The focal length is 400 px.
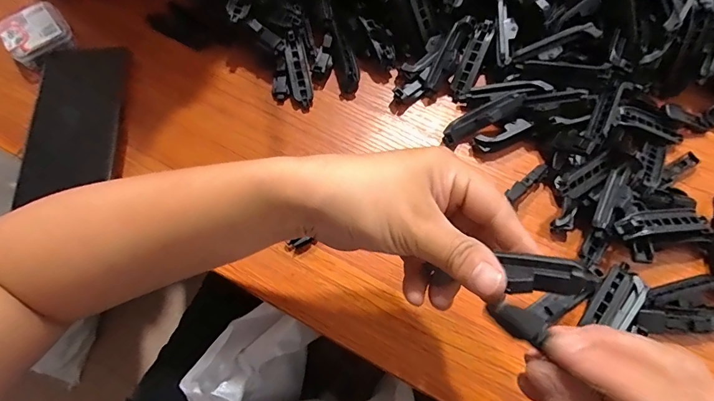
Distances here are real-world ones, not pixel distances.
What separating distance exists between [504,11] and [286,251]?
28.5 cm

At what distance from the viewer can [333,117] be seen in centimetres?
37.2

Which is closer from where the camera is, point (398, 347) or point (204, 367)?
point (398, 347)

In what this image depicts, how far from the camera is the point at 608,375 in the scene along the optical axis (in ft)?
0.434

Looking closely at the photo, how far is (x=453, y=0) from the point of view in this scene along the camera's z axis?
361 millimetres

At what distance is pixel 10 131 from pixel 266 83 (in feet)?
0.967

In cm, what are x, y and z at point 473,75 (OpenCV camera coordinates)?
(10.5, -11.4, 36.2)

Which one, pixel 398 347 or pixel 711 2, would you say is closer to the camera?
pixel 398 347

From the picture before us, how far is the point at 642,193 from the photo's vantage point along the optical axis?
1.013ft

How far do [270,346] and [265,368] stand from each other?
5.9 centimetres

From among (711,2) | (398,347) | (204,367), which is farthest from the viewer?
(204,367)

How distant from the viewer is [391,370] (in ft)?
0.932

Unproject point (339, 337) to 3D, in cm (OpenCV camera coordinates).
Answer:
(-1.3, 10.2, 29.8)

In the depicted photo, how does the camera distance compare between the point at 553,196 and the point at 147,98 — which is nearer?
the point at 553,196

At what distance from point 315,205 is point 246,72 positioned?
0.799 ft

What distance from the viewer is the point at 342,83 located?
36.8 centimetres

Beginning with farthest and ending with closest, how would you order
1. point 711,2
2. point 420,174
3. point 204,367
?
1. point 204,367
2. point 711,2
3. point 420,174

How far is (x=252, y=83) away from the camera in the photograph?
0.380 meters

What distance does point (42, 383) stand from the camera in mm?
795

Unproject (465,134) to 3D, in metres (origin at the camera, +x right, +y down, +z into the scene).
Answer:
(0.094, -0.058, 0.348)

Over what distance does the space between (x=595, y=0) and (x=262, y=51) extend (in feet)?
0.964

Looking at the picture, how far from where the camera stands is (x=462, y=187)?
0.195m

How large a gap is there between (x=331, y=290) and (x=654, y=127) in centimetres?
30.6
